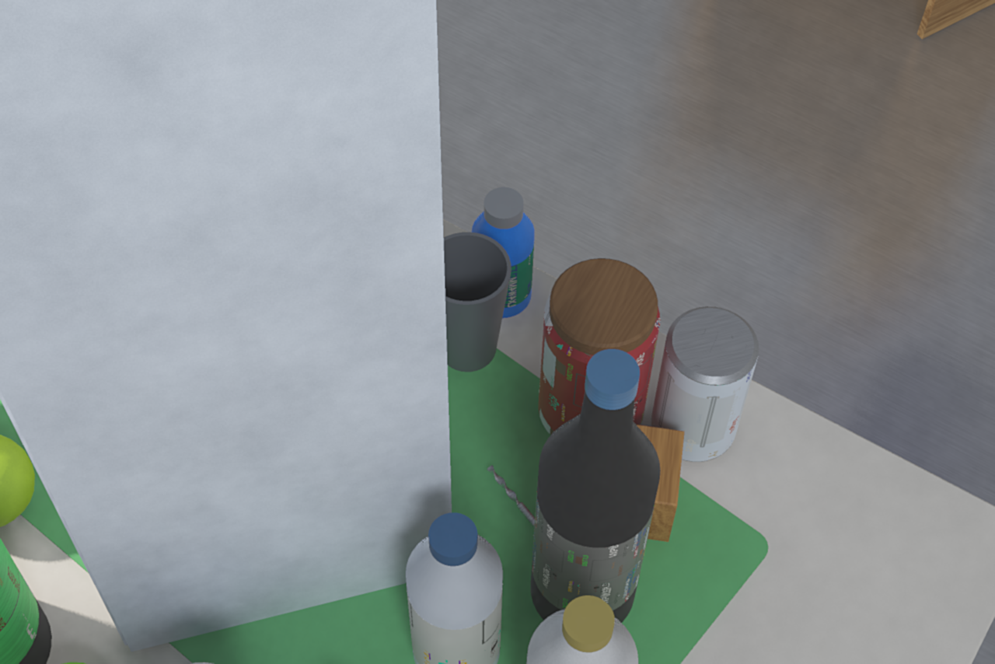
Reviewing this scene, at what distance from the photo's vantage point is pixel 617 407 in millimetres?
880

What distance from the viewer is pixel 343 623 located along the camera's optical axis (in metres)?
1.111

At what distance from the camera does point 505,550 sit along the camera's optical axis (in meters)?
1.143

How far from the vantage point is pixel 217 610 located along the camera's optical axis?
1.081 m

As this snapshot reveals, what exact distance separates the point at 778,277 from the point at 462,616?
5.070ft

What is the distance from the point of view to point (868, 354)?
92.68 inches

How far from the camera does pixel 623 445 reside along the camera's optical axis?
923 mm

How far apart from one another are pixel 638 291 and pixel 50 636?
1.579ft

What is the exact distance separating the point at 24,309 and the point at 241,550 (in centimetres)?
31.6

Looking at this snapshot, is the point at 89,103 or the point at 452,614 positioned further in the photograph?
the point at 452,614

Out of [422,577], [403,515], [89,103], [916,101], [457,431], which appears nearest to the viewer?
[89,103]

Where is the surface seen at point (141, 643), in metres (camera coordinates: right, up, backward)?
(-0.249, -0.218, -1.091)

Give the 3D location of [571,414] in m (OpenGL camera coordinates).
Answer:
(0.054, -0.060, -1.141)

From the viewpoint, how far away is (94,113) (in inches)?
25.62

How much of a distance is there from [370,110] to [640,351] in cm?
43.0

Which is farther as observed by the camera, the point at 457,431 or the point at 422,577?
the point at 457,431

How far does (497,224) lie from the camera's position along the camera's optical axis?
46.00 inches
